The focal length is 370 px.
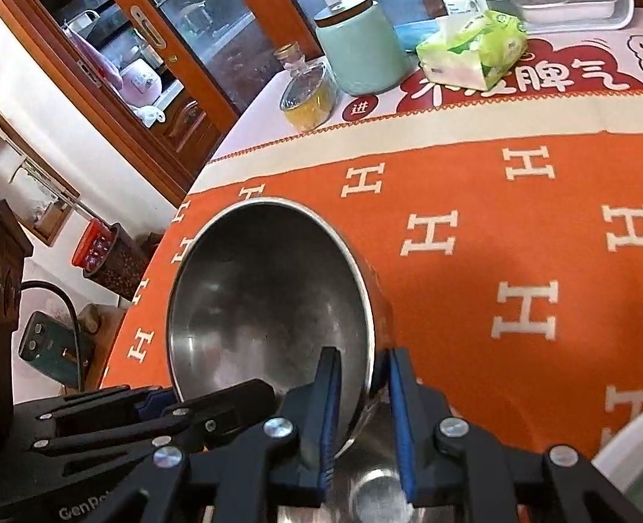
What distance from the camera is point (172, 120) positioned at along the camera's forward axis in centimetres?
132.7

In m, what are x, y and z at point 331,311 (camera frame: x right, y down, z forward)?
(0.004, 0.022, 0.159)

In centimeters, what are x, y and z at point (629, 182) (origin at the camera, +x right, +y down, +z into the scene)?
(25.9, -6.9, 22.0)

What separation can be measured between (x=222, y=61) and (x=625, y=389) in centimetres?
102.9

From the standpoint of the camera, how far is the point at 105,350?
1.241 m

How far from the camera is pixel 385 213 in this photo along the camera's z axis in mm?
339

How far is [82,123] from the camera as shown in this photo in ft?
3.712

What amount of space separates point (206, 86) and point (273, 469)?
1.036 m

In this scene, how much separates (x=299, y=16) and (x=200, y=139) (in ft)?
3.115

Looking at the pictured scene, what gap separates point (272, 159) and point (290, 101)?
0.304ft

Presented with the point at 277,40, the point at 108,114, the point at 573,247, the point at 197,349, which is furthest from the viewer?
the point at 108,114

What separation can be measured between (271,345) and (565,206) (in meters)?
0.248

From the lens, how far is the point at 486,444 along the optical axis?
0.068 metres

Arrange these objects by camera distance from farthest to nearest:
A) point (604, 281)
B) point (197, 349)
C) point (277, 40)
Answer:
point (277, 40) > point (604, 281) > point (197, 349)

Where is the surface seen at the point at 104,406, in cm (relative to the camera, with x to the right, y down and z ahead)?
(-11.1, 7.1, 14.7)

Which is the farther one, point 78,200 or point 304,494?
point 78,200

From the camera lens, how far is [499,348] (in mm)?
218

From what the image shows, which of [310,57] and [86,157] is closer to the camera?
[310,57]

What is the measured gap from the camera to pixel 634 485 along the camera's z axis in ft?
0.320

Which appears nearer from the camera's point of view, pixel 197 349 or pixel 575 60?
pixel 197 349

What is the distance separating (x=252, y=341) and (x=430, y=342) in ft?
0.438

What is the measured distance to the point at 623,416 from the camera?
0.147m

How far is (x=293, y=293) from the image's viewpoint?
0.563ft
